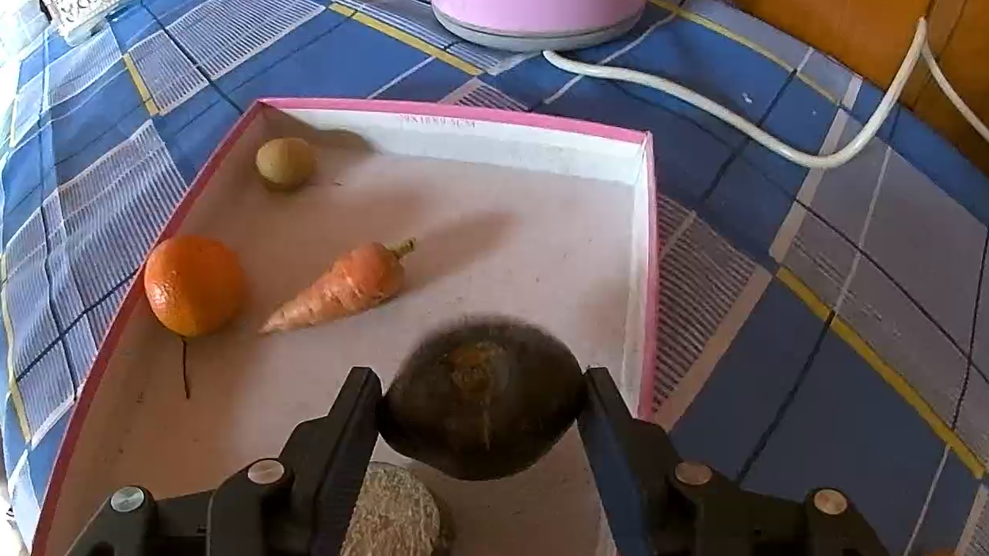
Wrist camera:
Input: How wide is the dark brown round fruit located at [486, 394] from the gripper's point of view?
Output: 3.8 cm
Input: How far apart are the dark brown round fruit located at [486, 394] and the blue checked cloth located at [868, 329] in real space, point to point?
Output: 17.8 cm
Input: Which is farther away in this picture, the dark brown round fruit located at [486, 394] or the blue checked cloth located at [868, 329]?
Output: the blue checked cloth
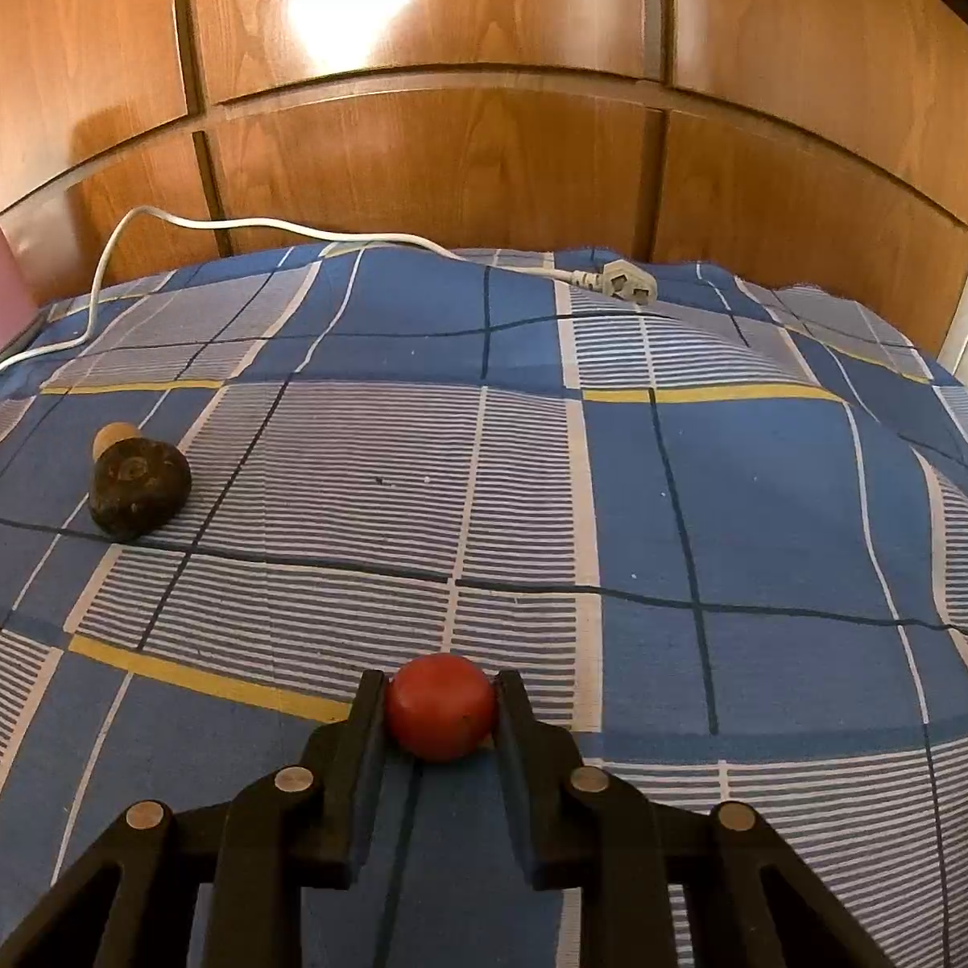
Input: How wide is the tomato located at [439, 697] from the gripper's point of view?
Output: 2.5 cm
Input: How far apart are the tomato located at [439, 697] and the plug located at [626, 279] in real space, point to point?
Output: 26.7 cm
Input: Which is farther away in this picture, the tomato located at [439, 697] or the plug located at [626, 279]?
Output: the plug
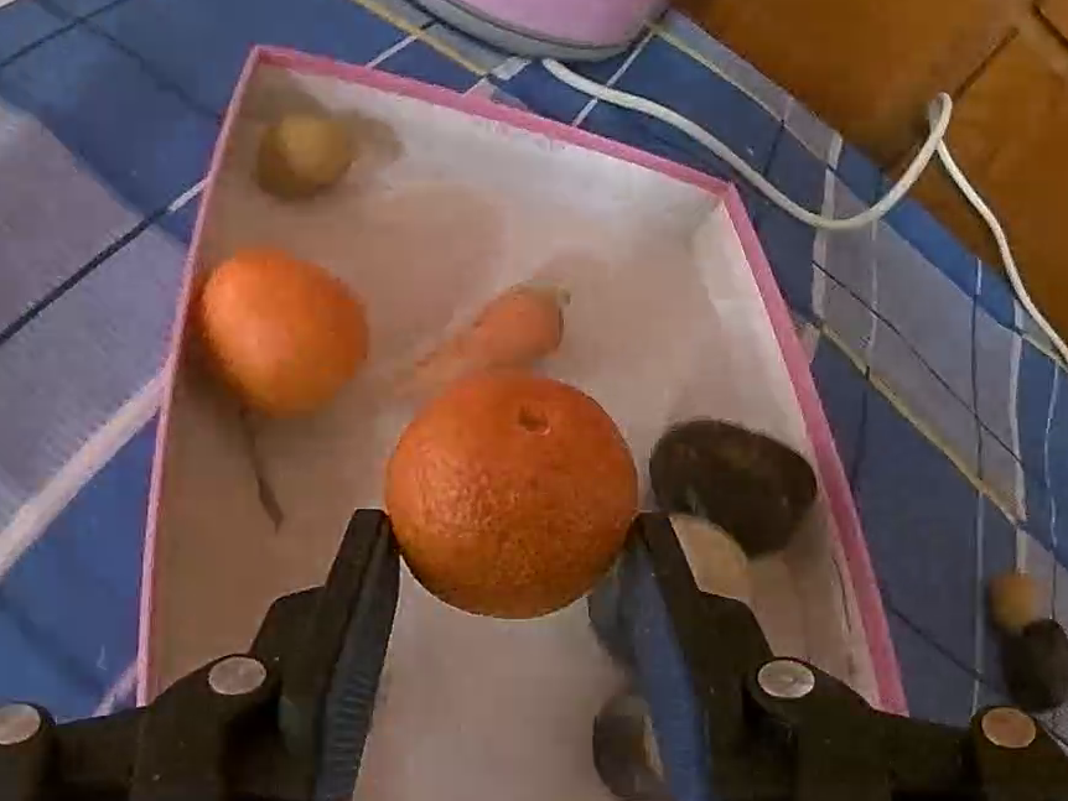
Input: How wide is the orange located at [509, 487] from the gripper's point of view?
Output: 3.8 cm
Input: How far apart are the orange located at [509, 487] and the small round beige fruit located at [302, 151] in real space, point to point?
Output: 14.1 cm
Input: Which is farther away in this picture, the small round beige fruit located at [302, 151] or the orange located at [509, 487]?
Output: the small round beige fruit
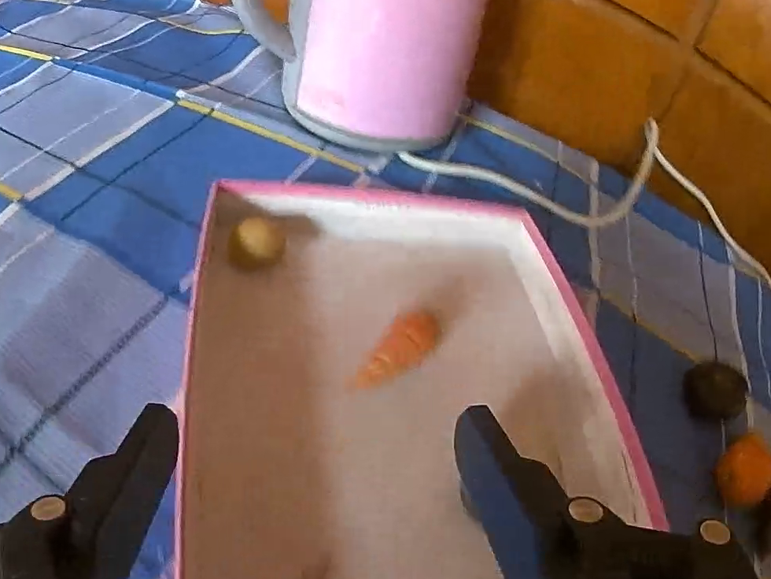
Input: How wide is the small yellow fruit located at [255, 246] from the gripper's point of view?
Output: 2.7 cm
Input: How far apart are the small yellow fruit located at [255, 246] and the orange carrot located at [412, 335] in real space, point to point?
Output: 8.4 cm
